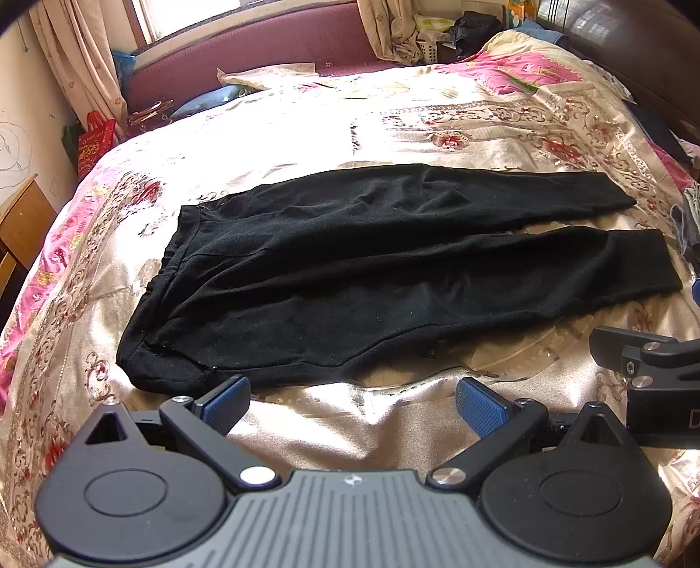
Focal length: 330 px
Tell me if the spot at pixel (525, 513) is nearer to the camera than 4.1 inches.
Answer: Yes.
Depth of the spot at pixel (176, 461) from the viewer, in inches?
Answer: 2.3 inches.
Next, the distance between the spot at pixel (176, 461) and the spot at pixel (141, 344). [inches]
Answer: 13.8 inches.
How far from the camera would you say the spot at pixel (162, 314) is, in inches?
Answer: 14.5 inches.
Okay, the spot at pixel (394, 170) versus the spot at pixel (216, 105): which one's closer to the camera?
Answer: The spot at pixel (394, 170).
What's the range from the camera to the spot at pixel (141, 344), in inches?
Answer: 13.2 inches.
